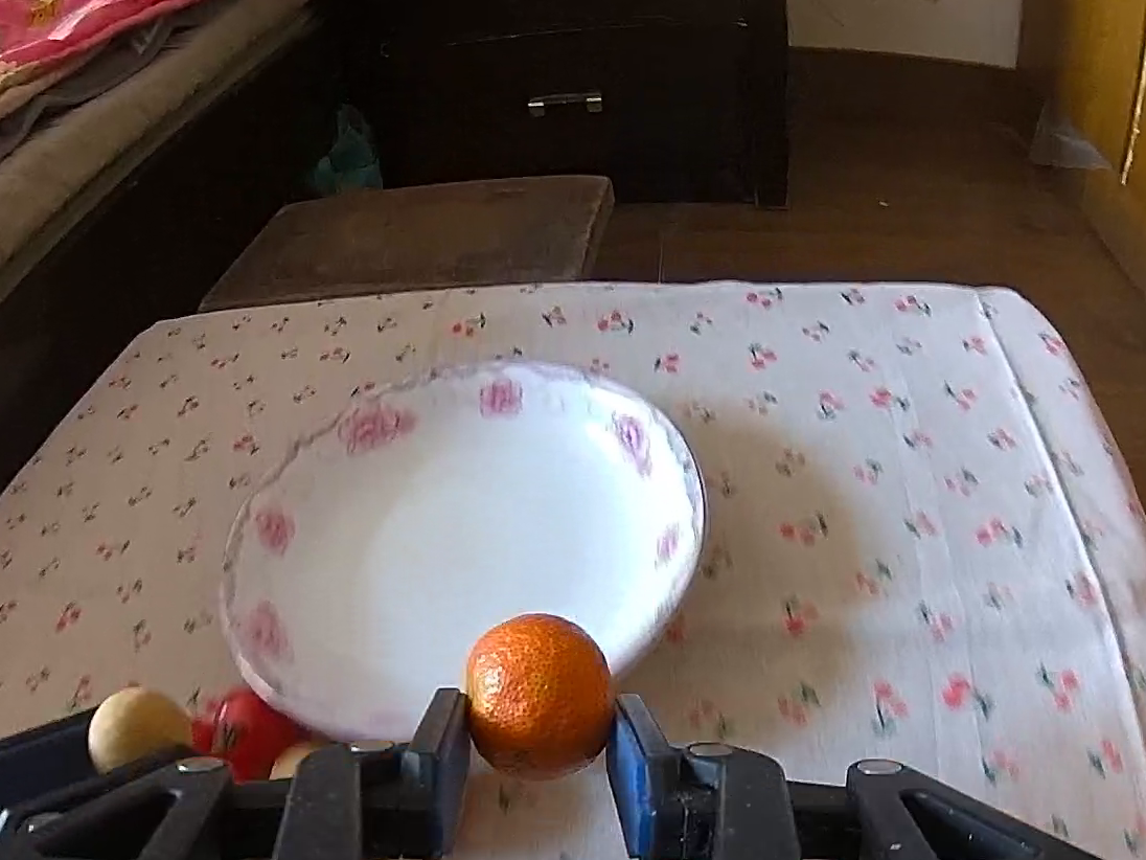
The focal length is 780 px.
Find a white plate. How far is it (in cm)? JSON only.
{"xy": [465, 499], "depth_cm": 32.8}
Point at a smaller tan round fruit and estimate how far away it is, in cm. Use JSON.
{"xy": [135, 721], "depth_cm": 16.2}
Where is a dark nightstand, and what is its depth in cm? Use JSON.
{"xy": [581, 8], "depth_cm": 76.8}
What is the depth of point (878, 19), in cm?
99.1
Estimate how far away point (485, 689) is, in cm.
13.3
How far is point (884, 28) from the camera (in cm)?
100.1
